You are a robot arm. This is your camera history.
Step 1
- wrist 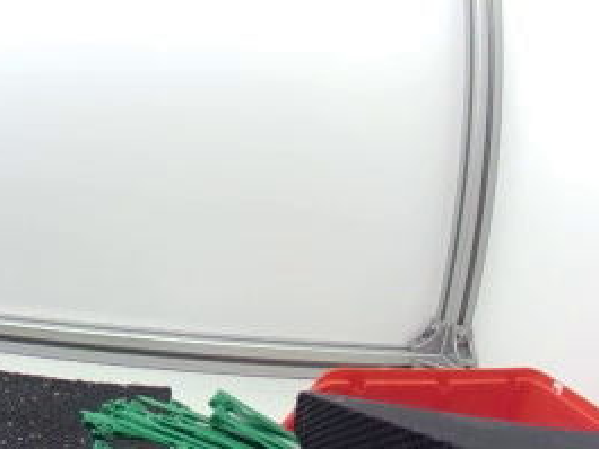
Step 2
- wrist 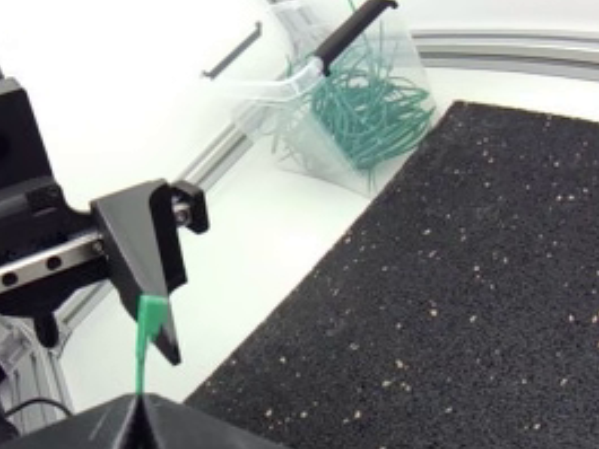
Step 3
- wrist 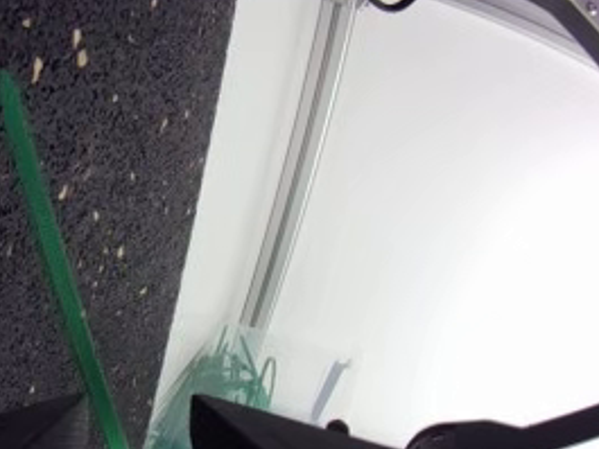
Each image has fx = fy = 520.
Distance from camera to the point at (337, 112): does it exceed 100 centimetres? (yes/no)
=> no
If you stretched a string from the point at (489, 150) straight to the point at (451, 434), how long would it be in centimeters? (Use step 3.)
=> around 44.6 centimetres
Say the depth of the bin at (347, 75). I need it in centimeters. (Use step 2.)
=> around 51.4 centimetres
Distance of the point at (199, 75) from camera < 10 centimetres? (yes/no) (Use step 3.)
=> no
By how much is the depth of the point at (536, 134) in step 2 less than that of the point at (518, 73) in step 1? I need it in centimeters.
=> 12.8 centimetres
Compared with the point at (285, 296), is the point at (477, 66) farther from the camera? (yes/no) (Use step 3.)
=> no
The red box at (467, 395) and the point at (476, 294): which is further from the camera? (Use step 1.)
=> the point at (476, 294)
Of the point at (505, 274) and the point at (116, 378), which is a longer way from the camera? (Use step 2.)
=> the point at (116, 378)
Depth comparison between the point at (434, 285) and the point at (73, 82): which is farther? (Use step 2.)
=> the point at (73, 82)
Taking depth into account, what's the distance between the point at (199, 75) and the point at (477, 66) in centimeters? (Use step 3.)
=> around 47.2 centimetres
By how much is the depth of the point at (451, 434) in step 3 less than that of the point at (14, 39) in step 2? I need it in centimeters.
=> 34.8 centimetres
